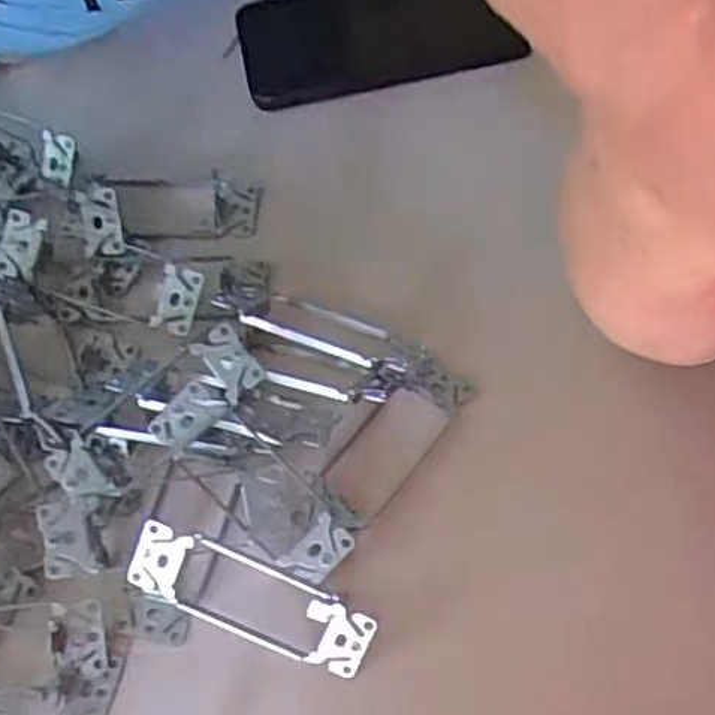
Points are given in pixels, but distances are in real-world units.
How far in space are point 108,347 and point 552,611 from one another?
268 mm

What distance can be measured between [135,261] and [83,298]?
0.110 feet

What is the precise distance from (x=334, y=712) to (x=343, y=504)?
9.4 cm

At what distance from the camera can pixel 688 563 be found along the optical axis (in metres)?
0.36

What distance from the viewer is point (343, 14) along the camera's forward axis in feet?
1.94

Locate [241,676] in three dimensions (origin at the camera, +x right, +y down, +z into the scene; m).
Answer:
(-0.051, 0.141, 0.371)

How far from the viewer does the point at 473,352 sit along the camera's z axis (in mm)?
429

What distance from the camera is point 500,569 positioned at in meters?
0.39

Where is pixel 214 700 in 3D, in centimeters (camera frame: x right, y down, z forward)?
(-6.3, 15.1, 37.0)

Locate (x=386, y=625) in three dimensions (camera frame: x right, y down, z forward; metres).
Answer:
(0.013, 0.122, 0.376)

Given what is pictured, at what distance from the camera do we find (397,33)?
0.61 meters

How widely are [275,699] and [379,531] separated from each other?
89 mm

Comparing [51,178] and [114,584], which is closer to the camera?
[114,584]

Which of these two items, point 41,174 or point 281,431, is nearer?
point 281,431

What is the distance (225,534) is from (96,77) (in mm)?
292

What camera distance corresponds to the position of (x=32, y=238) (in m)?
0.48

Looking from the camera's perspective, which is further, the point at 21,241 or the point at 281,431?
the point at 21,241

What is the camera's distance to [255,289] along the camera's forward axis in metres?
0.48

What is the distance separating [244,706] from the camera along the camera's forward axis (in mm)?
366

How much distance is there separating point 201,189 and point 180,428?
167 mm

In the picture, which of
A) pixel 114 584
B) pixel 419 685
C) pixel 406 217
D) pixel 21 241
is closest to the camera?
pixel 419 685

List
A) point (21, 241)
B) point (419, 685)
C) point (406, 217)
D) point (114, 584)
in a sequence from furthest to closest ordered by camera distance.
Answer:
point (406, 217)
point (21, 241)
point (114, 584)
point (419, 685)

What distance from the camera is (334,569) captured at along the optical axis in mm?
390
